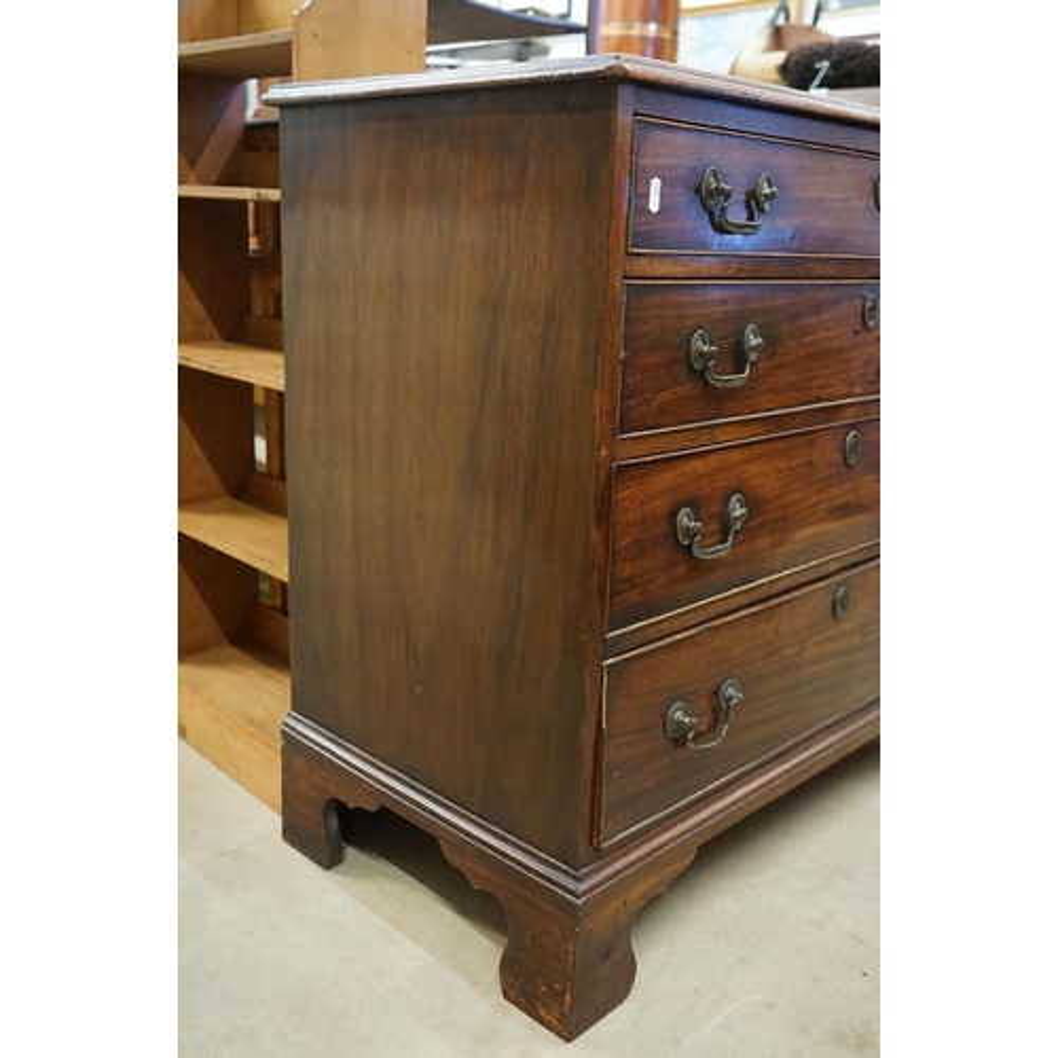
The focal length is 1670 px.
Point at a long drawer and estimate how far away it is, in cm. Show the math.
Location: (758, 688)
Opposite edges: (602, 781), (879, 602)
Span in the image = sqrt((879 - 602)**2 + (781 - 602)**2) = 330 px
Real span ~ 32.1 cm
Distance = focal length * real span / span in the image = 1670 * 32.1 / 330 = 162.4 cm
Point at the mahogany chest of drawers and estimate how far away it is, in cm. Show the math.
Location: (580, 479)
Opposite edges: (555, 1029), (606, 56)
Span in the image = sqrt((606 - 555)**2 + (1029 - 56)**2) = 974 px
Real span ~ 88.5 cm
Distance = focal length * real span / span in the image = 1670 * 88.5 / 974 = 151.7 cm
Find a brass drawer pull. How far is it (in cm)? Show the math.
Location: (690, 722)
Opposite edges: (669, 737), (741, 692)
Span in the image = sqrt((741 - 669)**2 + (737 - 692)**2) = 85 px
Real span ~ 7.8 cm
Distance = focal length * real span / span in the image = 1670 * 7.8 / 85 = 153.2 cm
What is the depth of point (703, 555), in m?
1.504
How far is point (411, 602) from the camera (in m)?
1.579
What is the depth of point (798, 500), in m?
1.637
